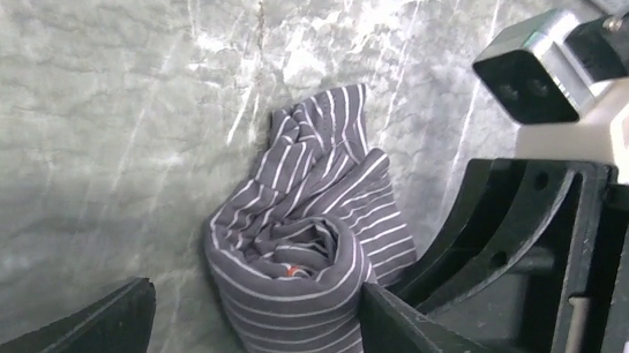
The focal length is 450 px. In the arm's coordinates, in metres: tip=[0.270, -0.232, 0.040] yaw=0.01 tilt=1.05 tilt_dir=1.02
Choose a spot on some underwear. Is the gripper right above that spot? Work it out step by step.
Underwear: pixel (302, 269)
Spot straight below the gripper: (234, 286)
Offset right in the picture ≈ 0.026 m
Offset up in the picture ≈ 0.005 m
Picture right, in the arm's axes = (cos(yaw), sin(yaw)) = (cos(0.01), sin(0.01)) = (1.000, 0.010)
Picture up, in the arm's axes = (-sin(yaw), cos(yaw)) = (-0.010, 1.000)
Move = offset right × picture right + offset up × picture up = 0.026 × (1.000, 0.010) + 0.005 × (-0.010, 1.000) = (0.026, 0.005) m
New position = tip + move = (0.270, -0.232) + (0.026, 0.005) = (0.296, -0.227) m
Distance to move = √(0.026² + 0.005²) = 0.026 m
Lined up (within 0.02 m)? 0.026 ≥ 0.02, so no
